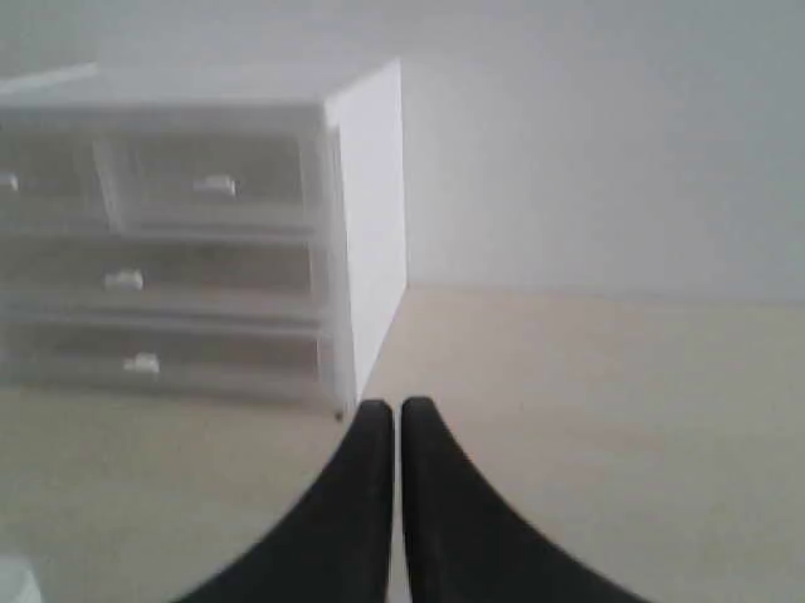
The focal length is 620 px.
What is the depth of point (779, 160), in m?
0.585
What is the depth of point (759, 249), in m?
0.622
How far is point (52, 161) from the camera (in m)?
0.458
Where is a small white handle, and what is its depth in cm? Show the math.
Location: (216, 182)
Endpoints: (193, 185), (237, 185)
Apparent size = 237 - 193 = 44 px
True size ≈ 3.3 cm
Depth = focal length * true size / apparent size = 620 * 3.3 / 44 = 46.5 cm
